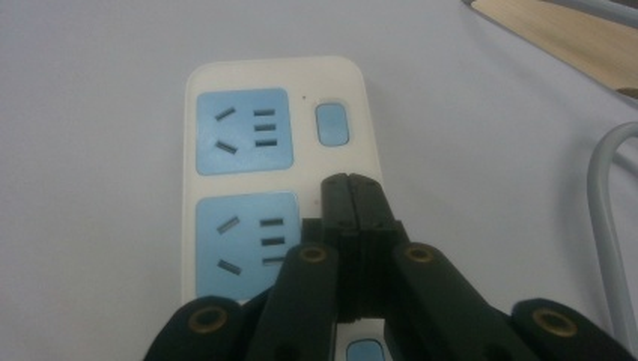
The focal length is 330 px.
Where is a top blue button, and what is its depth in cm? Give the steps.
Pixel: (331, 110)
Edges: (317, 126), (347, 122)
Apparent size = √((347 - 317)² + (126 - 122)²) = 30 px
Real size ≈ 1.2 cm
Depth = focal length · real size / apparent size = 330 · 1.2 / 30 = 13.2 cm
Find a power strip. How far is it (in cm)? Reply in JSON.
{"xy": [280, 131], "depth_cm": 12.2}
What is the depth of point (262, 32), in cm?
17.3
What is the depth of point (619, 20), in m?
0.15
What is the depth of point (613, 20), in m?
0.15
